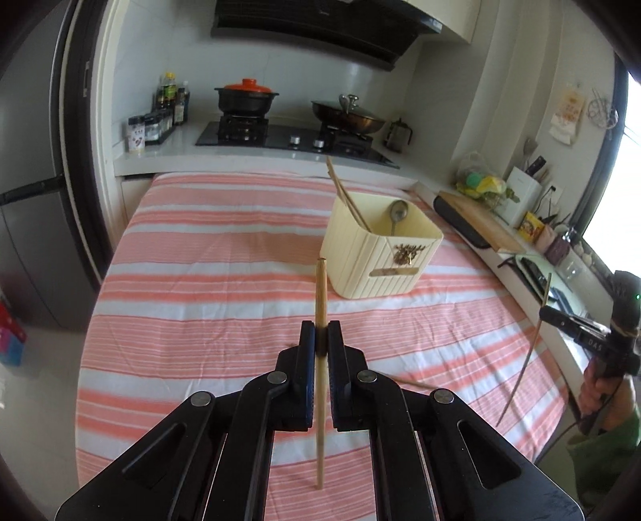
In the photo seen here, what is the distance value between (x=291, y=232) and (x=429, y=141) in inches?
38.79

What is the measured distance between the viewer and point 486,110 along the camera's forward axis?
771 millimetres

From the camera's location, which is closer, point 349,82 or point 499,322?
point 499,322

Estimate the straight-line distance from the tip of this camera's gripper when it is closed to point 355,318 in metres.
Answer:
0.246

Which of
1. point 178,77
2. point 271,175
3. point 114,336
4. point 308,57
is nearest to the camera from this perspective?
point 114,336

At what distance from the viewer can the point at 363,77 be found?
3.339 ft

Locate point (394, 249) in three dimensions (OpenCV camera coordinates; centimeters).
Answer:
(10.7, -2.3, 33.7)

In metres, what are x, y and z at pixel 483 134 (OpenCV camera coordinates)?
(0.781, -0.623, 0.859)

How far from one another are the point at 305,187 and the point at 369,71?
0.920 m

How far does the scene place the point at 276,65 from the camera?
88.1 cm

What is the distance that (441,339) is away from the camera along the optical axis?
37.1 centimetres

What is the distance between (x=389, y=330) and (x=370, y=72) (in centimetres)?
130.6

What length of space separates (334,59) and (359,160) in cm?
64.6

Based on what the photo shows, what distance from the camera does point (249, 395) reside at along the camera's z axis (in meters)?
0.063

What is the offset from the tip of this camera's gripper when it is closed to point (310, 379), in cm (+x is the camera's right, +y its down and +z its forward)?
(-0.3, 0.3, -5.5)

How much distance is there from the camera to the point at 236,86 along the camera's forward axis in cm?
68.7

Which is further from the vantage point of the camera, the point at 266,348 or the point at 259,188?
the point at 259,188

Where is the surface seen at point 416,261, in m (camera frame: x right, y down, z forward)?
(0.157, -0.006, 0.375)

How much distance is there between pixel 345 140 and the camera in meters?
0.915

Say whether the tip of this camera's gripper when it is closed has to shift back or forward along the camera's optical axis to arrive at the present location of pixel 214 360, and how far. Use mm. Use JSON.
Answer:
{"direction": "forward", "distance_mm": 131}

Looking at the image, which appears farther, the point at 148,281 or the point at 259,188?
the point at 259,188

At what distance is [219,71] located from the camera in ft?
2.681

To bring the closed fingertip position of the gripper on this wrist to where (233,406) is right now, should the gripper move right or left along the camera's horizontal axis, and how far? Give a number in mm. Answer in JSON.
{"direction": "left", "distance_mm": 25}

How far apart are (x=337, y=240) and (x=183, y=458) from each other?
359 mm

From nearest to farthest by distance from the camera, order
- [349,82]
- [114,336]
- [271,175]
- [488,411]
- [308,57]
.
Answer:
[114,336] → [488,411] → [271,175] → [308,57] → [349,82]

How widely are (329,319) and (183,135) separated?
2.760 feet

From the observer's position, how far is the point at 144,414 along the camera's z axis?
0.594 ft
